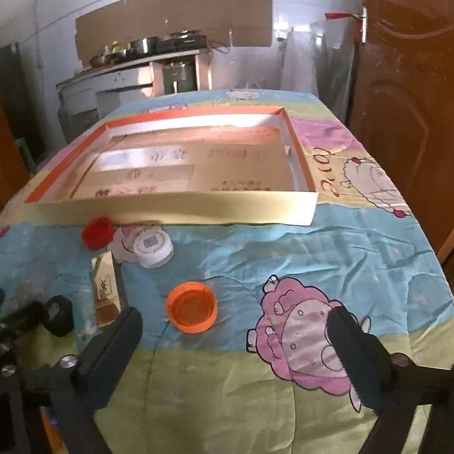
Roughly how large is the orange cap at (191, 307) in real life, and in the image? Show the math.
True size ≈ 3.1 cm
Opposite edges: (165, 307), (217, 307)
Size in the image = 217 − 165 = 52 px
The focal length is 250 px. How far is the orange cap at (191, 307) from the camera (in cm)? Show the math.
Distance from the camera = focal length × true size / size in the image = 250 × 3.1 / 52 = 14.9 cm
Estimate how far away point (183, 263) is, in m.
0.17
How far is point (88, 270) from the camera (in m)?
0.16
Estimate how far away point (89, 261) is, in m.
0.18
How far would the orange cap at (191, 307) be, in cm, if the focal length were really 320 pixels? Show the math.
Distance from the camera = focal length × true size / size in the image = 320 × 3.1 / 52 = 19.1 cm
